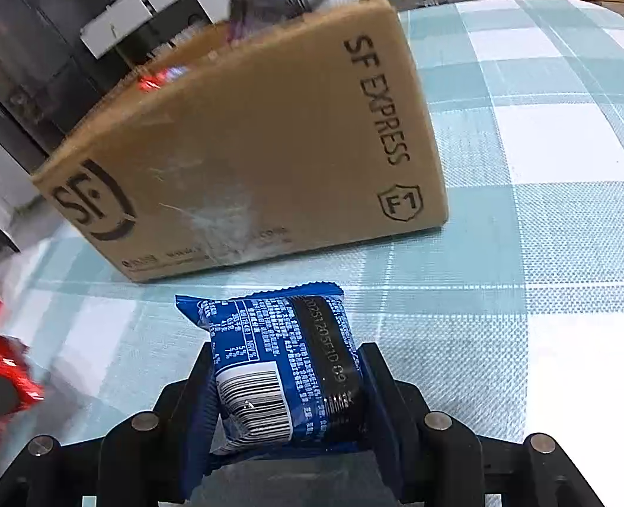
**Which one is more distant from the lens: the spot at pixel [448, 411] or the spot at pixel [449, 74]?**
The spot at pixel [449, 74]

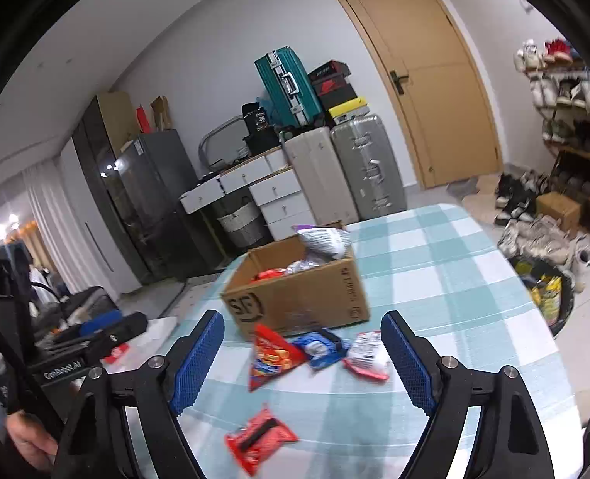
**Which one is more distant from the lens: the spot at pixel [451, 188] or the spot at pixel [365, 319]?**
The spot at pixel [451, 188]

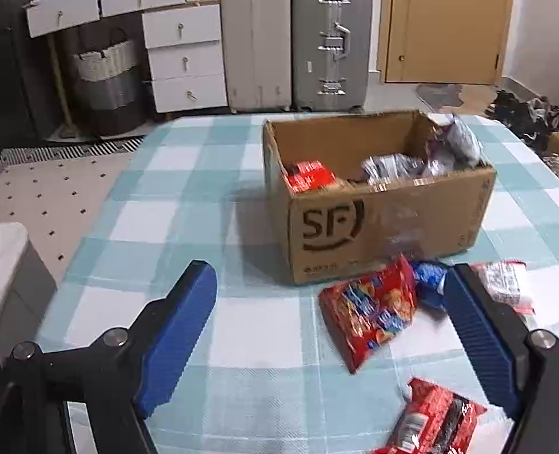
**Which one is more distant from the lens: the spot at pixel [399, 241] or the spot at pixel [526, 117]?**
The spot at pixel [526, 117]

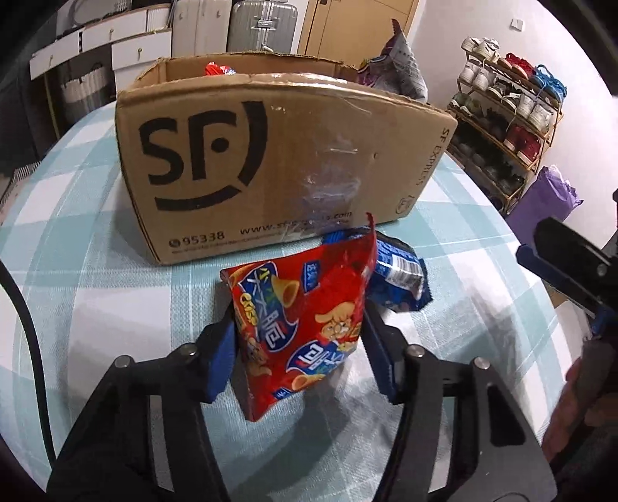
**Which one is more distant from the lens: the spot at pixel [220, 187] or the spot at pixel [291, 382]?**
The spot at pixel [220, 187]

